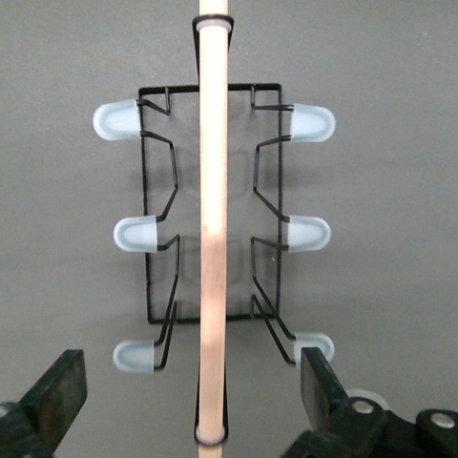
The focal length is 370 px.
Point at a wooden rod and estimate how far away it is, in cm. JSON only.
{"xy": [213, 35], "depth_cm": 16.6}
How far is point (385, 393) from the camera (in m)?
0.393
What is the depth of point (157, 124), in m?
0.344
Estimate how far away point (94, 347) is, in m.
0.374
